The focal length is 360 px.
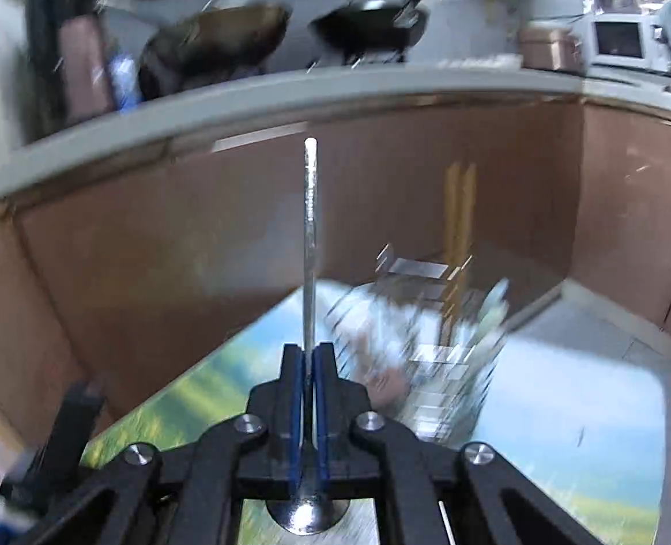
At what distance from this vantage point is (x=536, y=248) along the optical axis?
939 mm

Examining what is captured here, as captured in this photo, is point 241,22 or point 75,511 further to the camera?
point 241,22

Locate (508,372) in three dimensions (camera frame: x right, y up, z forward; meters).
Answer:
(0.212, -0.122, 0.383)

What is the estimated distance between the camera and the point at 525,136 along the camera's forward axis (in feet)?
2.412

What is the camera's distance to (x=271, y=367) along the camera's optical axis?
445 millimetres

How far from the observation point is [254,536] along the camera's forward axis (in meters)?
0.247

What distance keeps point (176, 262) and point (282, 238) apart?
173mm

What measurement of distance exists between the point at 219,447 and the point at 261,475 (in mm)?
11

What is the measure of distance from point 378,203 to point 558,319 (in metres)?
0.897

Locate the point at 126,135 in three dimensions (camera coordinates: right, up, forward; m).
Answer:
(-0.273, 0.180, 0.382)

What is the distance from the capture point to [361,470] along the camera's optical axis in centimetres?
7.1

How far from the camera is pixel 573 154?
874mm

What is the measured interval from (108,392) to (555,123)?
1233 millimetres

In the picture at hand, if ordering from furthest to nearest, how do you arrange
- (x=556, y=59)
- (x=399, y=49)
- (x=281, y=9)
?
(x=556, y=59), (x=399, y=49), (x=281, y=9)

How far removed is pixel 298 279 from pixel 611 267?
3.472 ft

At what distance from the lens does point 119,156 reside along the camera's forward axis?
39.4 centimetres

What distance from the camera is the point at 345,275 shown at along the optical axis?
0.647 m

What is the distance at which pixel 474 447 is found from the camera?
0.071 metres

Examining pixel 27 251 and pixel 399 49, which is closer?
pixel 27 251

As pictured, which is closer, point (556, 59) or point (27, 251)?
point (27, 251)

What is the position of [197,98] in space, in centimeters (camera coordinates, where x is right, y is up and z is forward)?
(-18.1, 23.3, 40.5)

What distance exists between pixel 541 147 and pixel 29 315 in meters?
1.165

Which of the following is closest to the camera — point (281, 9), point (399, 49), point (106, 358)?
point (106, 358)
